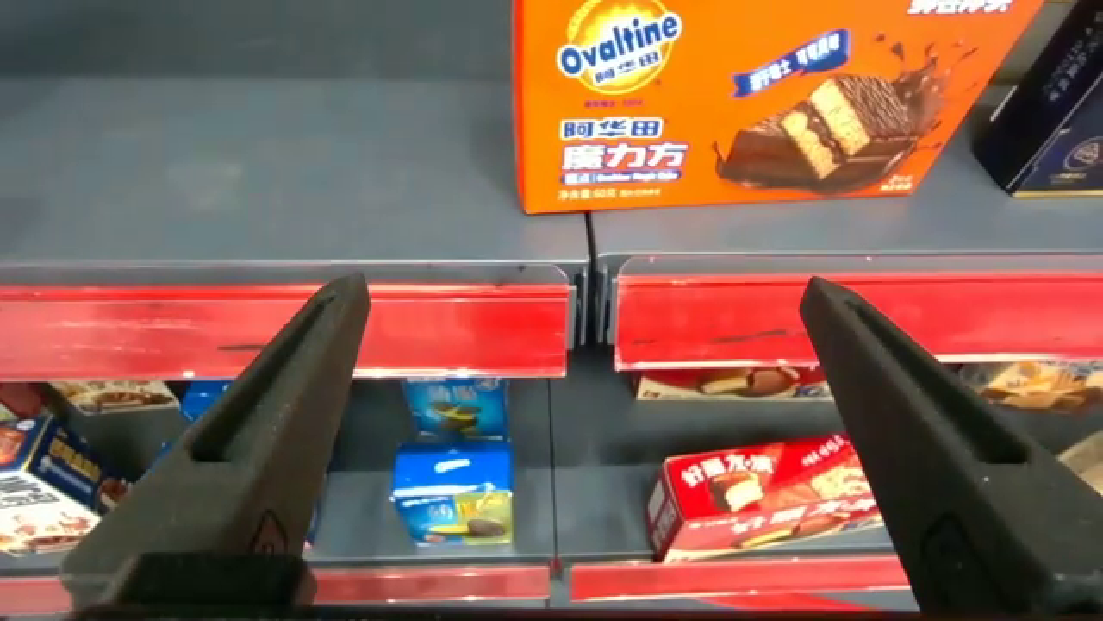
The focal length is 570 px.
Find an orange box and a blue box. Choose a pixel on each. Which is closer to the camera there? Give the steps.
Orange box: at (698, 102), depth ≈ 20.6 cm
Blue box: at (454, 476), depth ≈ 45.2 cm
Depths: 20.6 < 45.2
Closer to the camera: orange box
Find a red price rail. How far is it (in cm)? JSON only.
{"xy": [974, 261], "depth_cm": 22.7}
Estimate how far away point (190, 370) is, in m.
0.231
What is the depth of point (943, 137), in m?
0.227
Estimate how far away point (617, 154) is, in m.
0.220
